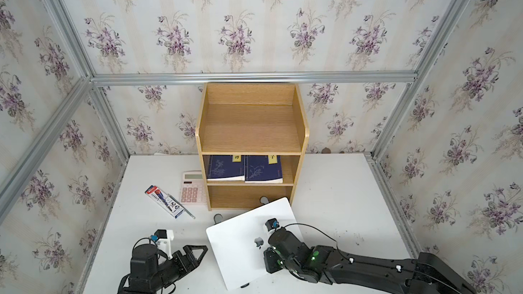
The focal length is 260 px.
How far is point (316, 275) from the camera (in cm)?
60.7
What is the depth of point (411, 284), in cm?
44.5
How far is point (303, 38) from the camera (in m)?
0.90
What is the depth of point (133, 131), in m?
1.18
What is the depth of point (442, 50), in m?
0.88
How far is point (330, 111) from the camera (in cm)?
111.6
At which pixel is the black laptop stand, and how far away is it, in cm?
(218, 218), 87.0 cm
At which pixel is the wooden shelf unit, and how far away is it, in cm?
(252, 138), 83.5 cm
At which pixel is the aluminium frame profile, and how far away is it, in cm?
(90, 81), 94.1 cm
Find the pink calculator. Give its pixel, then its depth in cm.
(192, 192), 106.7 cm
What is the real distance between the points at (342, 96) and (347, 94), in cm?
1.9
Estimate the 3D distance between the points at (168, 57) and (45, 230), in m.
0.69
